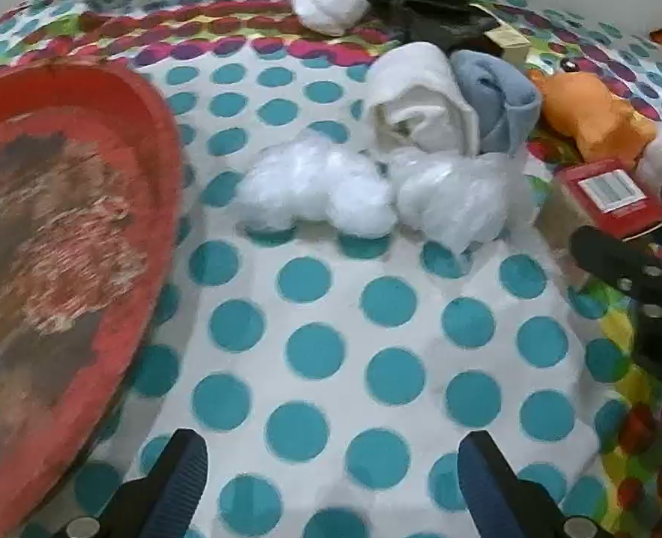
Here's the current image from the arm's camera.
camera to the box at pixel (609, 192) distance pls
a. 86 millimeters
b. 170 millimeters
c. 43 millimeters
b
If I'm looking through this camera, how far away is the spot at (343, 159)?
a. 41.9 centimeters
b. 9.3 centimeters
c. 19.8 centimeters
c
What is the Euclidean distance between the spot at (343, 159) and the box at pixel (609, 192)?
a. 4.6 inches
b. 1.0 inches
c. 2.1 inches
a
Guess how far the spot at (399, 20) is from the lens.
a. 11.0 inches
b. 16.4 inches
a
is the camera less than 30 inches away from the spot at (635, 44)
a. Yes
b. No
a
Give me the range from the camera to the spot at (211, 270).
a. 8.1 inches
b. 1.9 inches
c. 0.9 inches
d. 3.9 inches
a
